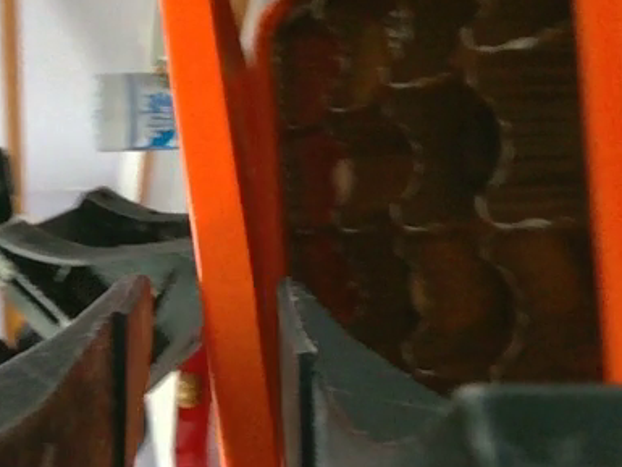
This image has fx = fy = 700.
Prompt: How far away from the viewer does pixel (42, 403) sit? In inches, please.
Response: Estimated at 3.1 in.

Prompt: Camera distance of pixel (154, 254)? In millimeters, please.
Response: I'd say 302 mm.

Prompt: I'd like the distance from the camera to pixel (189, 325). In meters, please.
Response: Pixel (189, 325) sits about 0.304 m away.

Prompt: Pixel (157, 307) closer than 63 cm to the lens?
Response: Yep

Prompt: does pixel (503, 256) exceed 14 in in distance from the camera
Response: Nope

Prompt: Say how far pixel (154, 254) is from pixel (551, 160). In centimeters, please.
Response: 17.7 cm or so.

